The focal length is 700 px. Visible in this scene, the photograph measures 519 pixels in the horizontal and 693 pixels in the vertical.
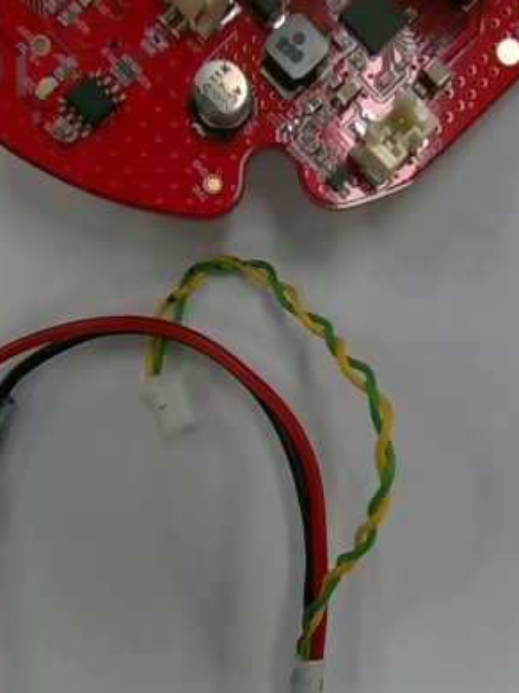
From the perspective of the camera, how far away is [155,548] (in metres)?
0.108

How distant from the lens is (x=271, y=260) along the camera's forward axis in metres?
0.101

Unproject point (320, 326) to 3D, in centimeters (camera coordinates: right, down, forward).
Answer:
(0.9, -0.3, 9.9)

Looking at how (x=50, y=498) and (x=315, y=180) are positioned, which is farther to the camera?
(x=50, y=498)

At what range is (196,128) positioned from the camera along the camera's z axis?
0.280ft

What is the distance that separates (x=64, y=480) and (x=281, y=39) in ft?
0.226

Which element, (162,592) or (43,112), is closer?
(43,112)

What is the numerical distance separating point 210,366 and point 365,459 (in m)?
0.027

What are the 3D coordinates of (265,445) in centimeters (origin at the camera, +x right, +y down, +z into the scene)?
(0.1, 1.5, 10.5)

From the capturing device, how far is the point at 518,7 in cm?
8.6

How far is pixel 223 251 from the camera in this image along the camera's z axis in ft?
0.333

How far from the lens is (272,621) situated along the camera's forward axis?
0.108 m

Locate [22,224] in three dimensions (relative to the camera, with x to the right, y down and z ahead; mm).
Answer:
(-33, -17, 104)

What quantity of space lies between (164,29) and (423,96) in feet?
0.103

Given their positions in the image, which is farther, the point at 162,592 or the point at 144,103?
the point at 162,592

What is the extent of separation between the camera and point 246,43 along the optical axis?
8.5 cm

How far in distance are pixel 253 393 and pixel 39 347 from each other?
0.032 meters

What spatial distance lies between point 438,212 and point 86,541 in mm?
72

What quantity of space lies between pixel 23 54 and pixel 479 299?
6.5 cm

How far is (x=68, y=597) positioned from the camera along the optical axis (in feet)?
0.363

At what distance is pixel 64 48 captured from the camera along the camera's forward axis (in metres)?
0.086
